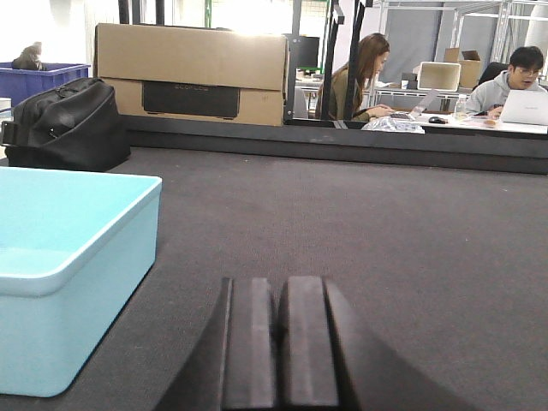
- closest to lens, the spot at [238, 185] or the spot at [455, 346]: the spot at [455, 346]
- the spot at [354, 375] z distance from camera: 0.071 m
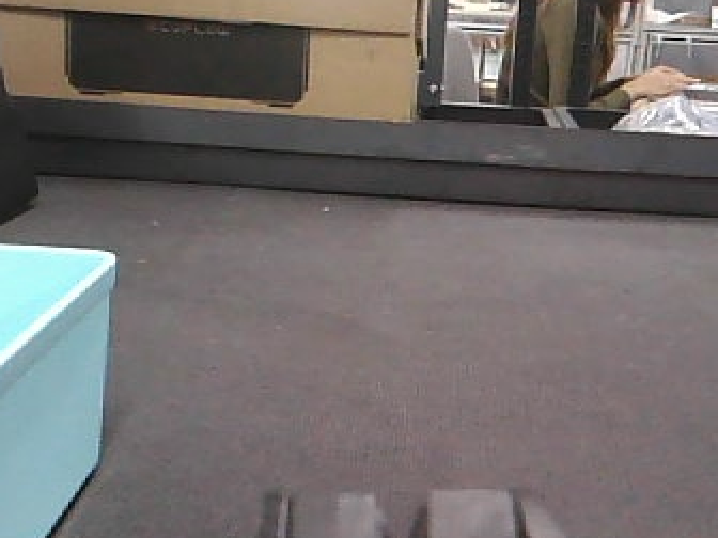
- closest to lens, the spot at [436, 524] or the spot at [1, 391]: the spot at [436, 524]
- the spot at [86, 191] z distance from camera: 1.065 m
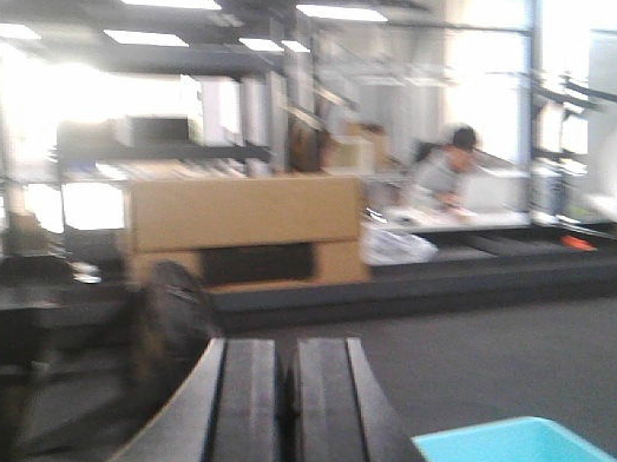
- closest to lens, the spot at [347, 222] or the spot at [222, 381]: the spot at [222, 381]
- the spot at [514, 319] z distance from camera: 1.161 m
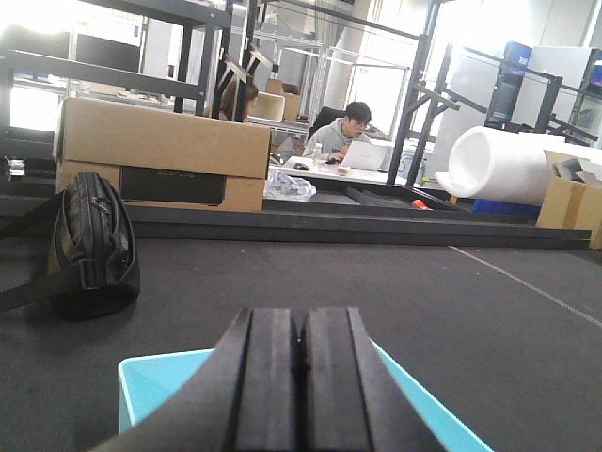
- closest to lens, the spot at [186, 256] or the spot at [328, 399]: the spot at [328, 399]
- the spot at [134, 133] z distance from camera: 1.037 m
